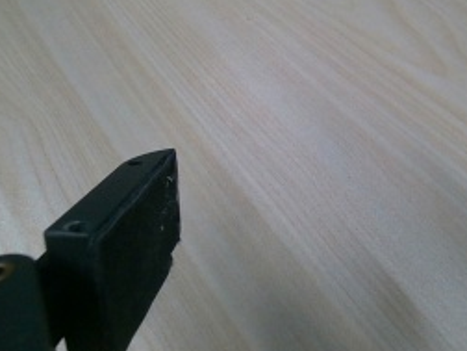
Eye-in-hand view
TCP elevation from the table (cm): 4
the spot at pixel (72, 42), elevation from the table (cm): 0
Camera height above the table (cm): 13
